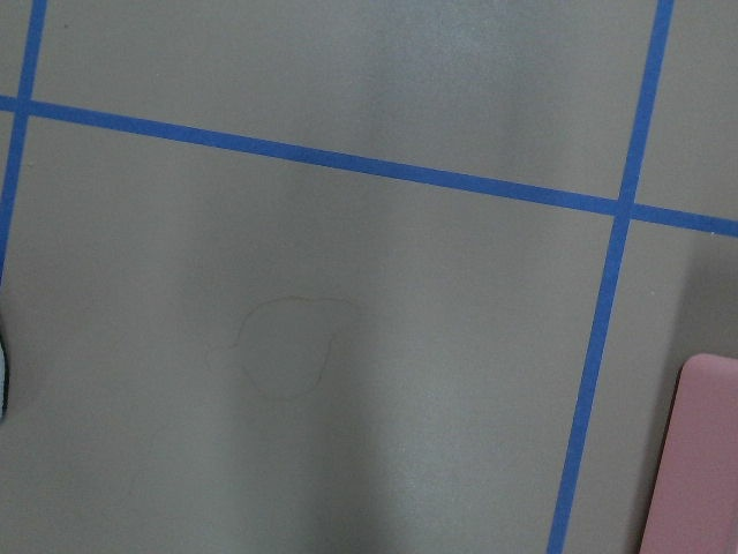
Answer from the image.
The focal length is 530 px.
How far is pixel <168, 284> to pixel <246, 391> (centimeters)? 9
How far is pixel <653, 357> from pixel <10, 127> (centimeters)? 45
At what distance from the camera does pixel <717, 98> appear (centimeters)? 33
Tell me how far into the scene pixel <653, 357> sits, measured from the camera. I need it in centimeters. 34
Is pixel <260, 164> more distant from the camera than 80 centimeters? (yes/no) no
What's the depth to pixel <246, 391> (centimeters)? 35
